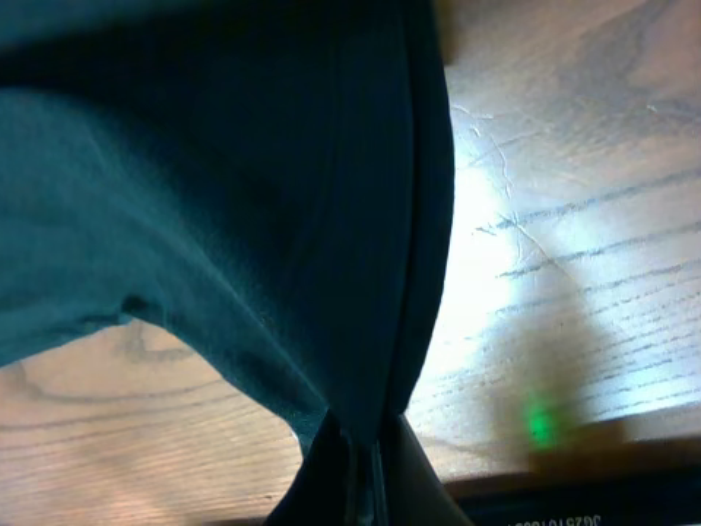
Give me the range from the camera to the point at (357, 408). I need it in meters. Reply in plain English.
The z-distance from the camera to the point at (357, 408) is 0.088 meters.
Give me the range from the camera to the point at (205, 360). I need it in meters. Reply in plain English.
The z-distance from the camera to the point at (205, 360) is 0.229 meters.
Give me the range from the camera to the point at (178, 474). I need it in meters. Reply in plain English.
The z-distance from the camera to the point at (178, 474) is 0.310 meters.
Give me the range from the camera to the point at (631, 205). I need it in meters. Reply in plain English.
The z-distance from the camera to the point at (631, 205) is 0.156 meters.
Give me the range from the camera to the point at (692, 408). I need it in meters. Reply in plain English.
The z-distance from the camera to the point at (692, 408) is 0.200 meters.
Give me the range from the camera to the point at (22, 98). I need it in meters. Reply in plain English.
The z-distance from the camera to the point at (22, 98) is 0.171 meters.
